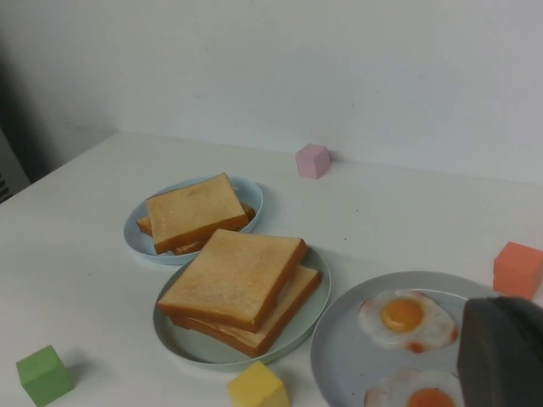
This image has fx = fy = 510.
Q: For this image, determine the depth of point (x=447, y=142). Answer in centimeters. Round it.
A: Close to 64 cm.
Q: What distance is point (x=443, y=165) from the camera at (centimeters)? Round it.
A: 66 cm.
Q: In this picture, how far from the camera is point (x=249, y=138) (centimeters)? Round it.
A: I'd say 82 cm.
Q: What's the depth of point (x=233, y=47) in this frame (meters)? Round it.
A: 0.73 m or so.
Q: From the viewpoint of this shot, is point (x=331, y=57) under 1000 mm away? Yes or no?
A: yes
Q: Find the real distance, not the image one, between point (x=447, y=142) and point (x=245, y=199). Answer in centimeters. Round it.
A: Somewhere around 27 cm.
